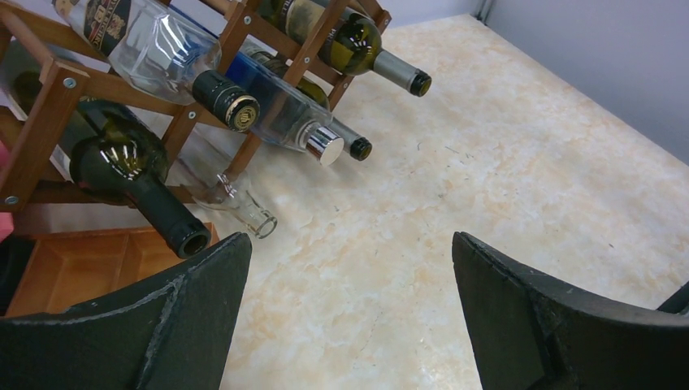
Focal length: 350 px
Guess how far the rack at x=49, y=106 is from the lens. 248 mm
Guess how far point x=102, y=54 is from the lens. 284 mm
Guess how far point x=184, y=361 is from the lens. 90 mm
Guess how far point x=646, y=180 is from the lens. 575 mm
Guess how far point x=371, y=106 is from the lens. 624 mm
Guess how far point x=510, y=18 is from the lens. 884 mm
